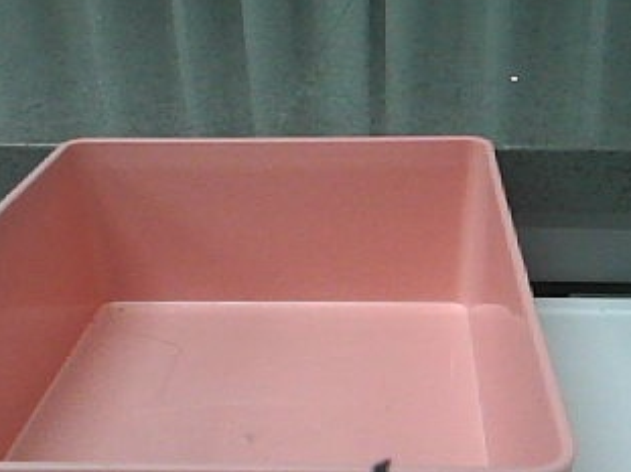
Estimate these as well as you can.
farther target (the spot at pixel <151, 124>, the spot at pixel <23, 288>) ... The spot at pixel <151, 124>
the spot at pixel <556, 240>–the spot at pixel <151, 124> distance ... 25.7 centimetres
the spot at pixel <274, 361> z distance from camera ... 52.8 centimetres
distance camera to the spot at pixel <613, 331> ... 55.2 centimetres
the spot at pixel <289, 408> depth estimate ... 48.6 centimetres
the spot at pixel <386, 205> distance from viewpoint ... 56.4 centimetres
